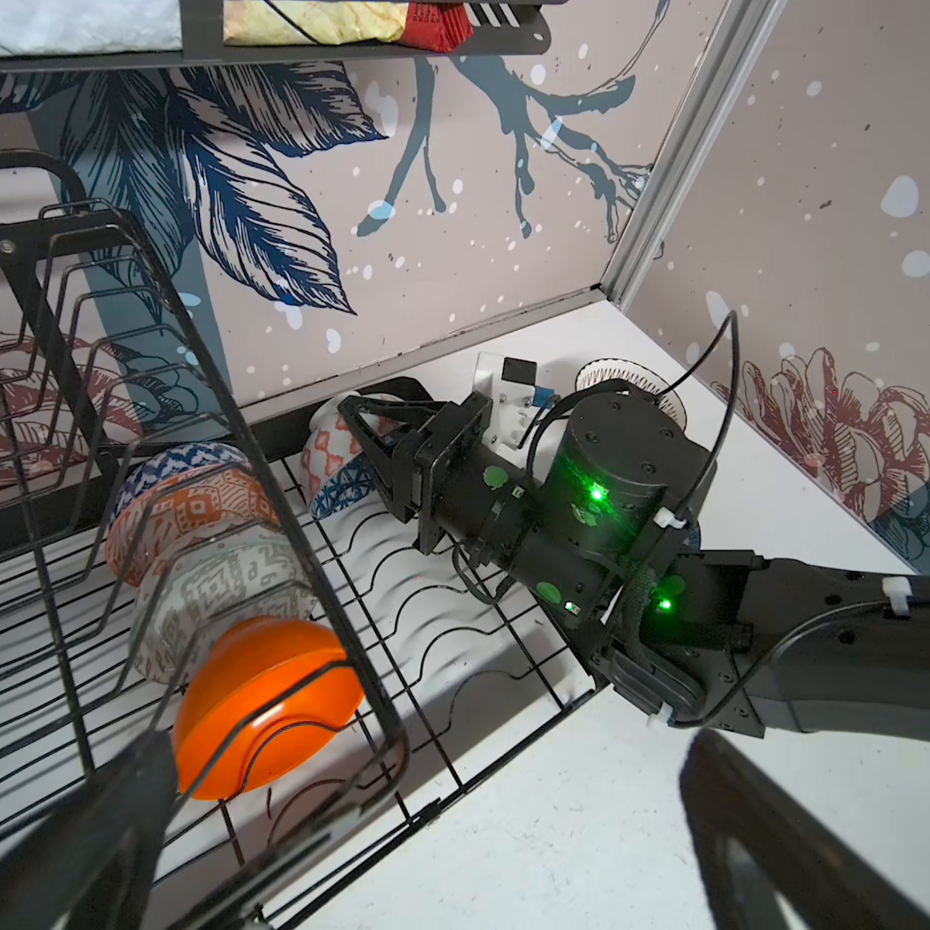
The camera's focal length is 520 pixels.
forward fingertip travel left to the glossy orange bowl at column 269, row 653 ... 0.140 meters.
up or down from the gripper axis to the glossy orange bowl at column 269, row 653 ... Down.
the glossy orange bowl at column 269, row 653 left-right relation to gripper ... Left.
